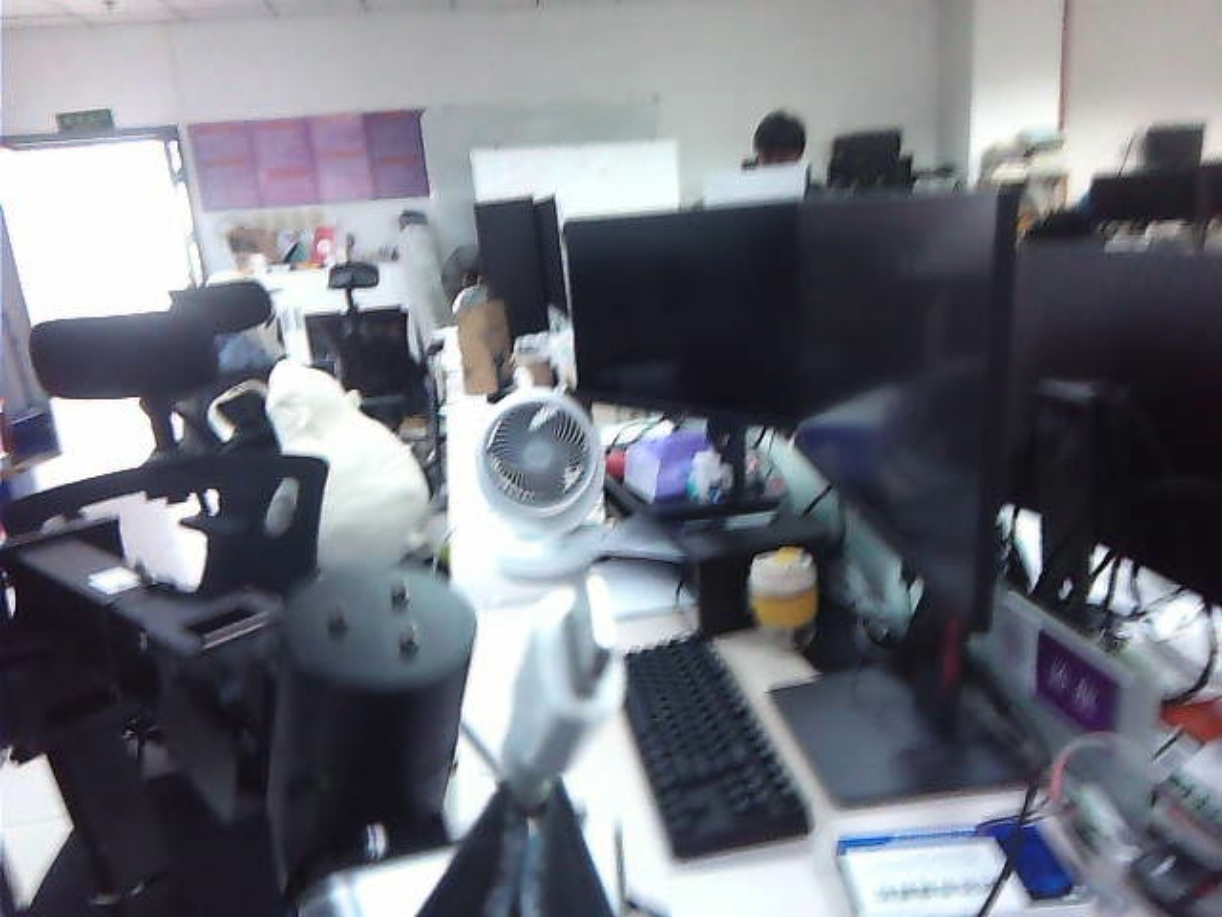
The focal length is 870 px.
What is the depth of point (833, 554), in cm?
130.4
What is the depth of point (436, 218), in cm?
511.3
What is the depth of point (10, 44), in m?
4.90
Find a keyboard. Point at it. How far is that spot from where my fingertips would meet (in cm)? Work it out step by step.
Where the fingertips would meet: at (540, 794), depth: about 9.6 cm
Keyboard: at (716, 751), depth: about 93.0 cm
Ahead = object depth - fingertip depth = 93.0 - 9.6 = 83.4 cm
Right of the fingertips: about 11.0 cm
Down from the fingertips: about 27.9 cm
Total distance = sqrt(ahead^2 + right^2 + down^2) = sqrt(83.4^2 + 11.0^2 + 27.9^2) = 88.6 cm
